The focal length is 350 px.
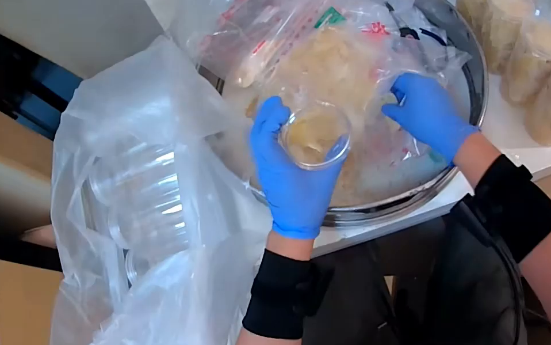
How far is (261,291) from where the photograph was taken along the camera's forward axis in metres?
0.387

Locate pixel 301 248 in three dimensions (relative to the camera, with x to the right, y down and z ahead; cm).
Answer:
(2.8, 8.3, 38.3)

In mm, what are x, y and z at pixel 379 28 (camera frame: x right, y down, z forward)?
(182, -260, 573)

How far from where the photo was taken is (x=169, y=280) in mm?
343

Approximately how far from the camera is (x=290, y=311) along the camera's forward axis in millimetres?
368

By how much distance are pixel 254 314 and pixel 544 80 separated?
0.513m

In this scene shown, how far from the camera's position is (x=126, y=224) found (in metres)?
0.523

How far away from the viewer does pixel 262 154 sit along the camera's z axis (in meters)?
0.358

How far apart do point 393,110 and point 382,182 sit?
11.0 cm

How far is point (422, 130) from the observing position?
0.397 meters

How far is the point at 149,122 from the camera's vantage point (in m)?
0.408

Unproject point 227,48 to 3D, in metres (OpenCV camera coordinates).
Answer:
(-0.082, -0.215, 0.580)

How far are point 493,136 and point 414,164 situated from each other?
0.143 m

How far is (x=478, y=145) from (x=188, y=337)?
0.382m

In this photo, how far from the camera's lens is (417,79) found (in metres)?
0.419

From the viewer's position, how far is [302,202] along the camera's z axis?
36.6cm

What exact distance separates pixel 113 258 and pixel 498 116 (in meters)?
0.640
